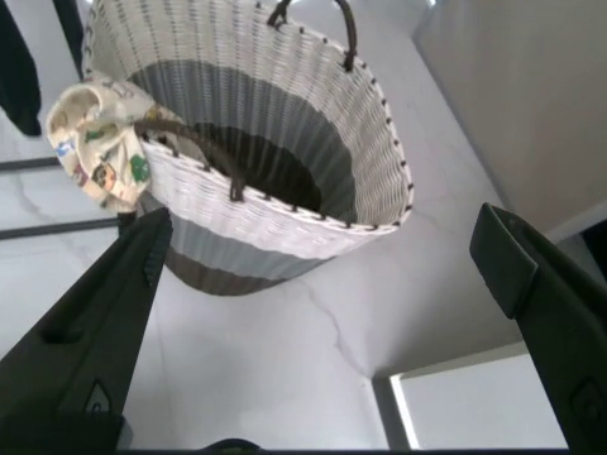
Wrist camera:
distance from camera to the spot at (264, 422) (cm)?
Roughly 79.9 cm
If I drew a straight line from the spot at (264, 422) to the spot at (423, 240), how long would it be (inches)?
Roughly 22.7 in
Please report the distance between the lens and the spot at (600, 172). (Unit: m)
Roughly 0.945 m
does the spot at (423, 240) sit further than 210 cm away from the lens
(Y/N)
N
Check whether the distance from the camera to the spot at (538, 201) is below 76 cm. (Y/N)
N
